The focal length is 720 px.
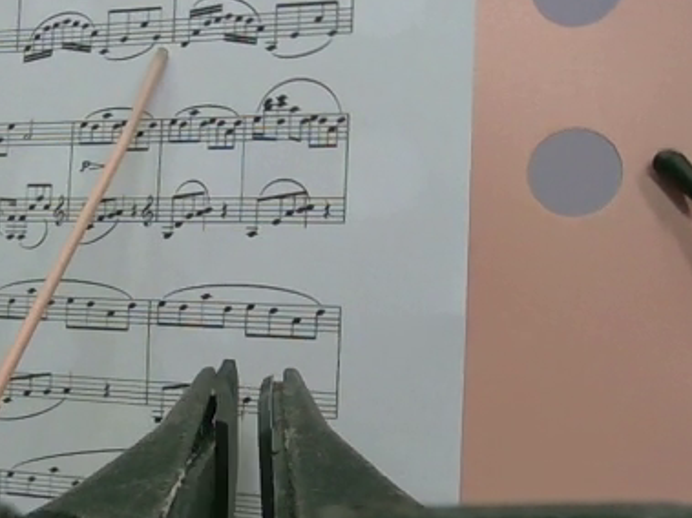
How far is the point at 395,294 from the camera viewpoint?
16.6cm

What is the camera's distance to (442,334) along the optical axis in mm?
165

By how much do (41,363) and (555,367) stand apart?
0.414 ft

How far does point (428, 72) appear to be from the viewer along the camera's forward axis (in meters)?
0.169

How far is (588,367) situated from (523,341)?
0.016 metres

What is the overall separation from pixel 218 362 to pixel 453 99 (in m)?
0.082

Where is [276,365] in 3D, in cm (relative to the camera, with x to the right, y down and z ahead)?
(-1.6, 2.5, 16.8)

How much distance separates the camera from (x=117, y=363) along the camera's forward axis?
17.3cm

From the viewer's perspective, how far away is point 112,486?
0.271ft

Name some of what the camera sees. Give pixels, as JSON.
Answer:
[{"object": "wire clip", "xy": [61, 259]}]

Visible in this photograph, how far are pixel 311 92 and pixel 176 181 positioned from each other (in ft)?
0.129

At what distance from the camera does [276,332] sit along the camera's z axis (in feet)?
0.552

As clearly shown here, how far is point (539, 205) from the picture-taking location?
172 millimetres

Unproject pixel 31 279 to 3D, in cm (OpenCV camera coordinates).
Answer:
(-8.1, 0.5, 17.8)

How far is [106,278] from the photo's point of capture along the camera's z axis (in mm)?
176

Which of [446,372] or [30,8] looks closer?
[446,372]
